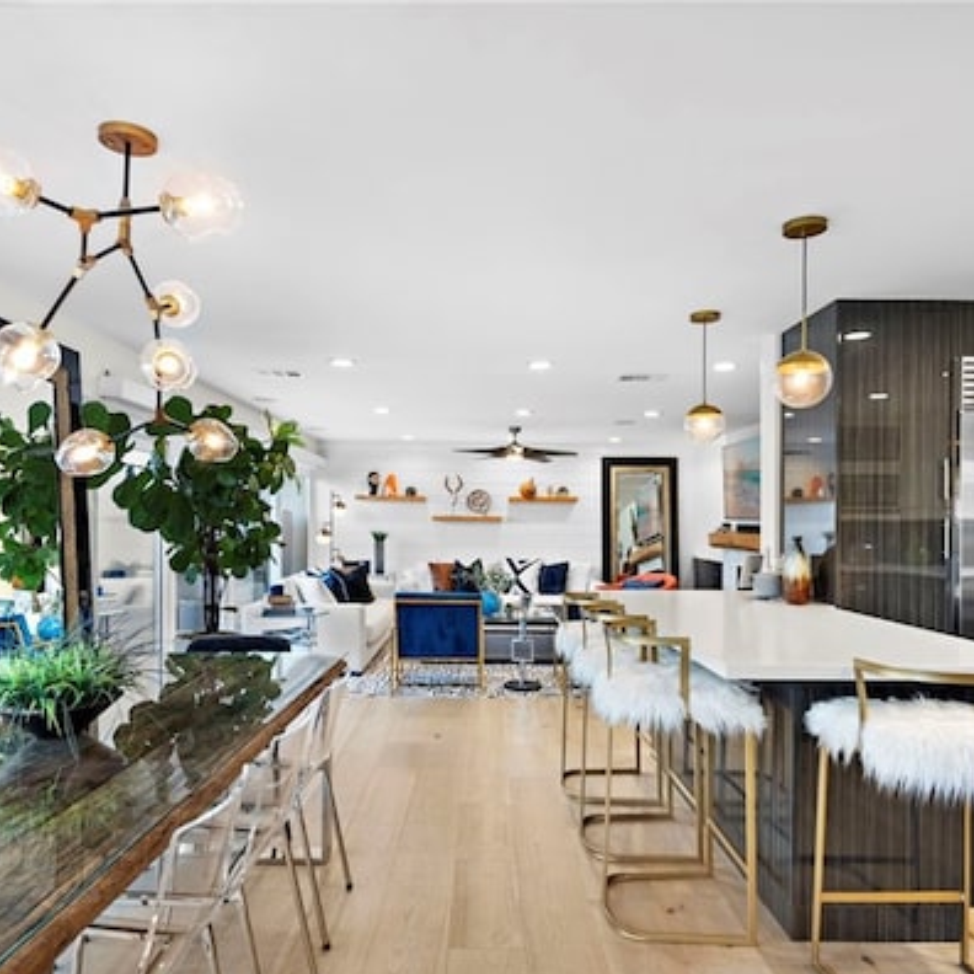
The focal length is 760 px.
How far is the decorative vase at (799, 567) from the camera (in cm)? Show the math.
Opposite edges: (797, 537), (796, 605)
True size ≈ 32.9 cm
Size in the image = √((797 − 796)² + (605 − 537)²) = 68 px
Depth = focal length × true size ÷ size in the image = 760 × 32.9 ÷ 68 = 367.7 cm
